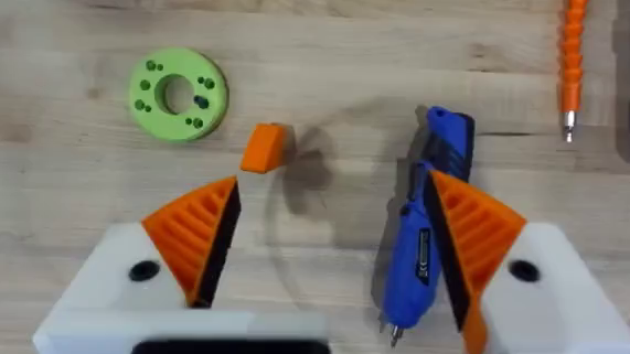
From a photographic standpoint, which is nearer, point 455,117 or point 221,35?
point 455,117

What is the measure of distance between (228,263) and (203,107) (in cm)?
15.6

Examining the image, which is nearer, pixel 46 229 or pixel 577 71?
pixel 577 71

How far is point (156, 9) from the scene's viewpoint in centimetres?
39.0

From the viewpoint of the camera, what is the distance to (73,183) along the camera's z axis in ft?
1.342

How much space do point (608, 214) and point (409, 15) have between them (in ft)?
0.899

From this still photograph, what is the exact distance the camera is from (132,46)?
1.294ft

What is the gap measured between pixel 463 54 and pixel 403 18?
68mm

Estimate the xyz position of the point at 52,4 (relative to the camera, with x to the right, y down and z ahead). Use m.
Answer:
(-0.257, -0.169, 0.394)

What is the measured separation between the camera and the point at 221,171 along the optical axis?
402 mm

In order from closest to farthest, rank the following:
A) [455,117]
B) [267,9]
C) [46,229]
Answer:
[455,117] → [267,9] → [46,229]

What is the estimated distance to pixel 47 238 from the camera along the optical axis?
415mm

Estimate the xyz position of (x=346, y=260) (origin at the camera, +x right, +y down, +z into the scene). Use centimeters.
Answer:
(3.2, 8.3, 40.5)

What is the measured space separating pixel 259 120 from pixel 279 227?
4.25 inches

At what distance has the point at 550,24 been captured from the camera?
37.6 centimetres

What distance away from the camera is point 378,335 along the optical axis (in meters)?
0.411

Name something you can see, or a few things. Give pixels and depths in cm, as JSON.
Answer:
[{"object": "orange wedge", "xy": [263, 147], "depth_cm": 32.4}]

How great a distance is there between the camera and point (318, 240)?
0.404m
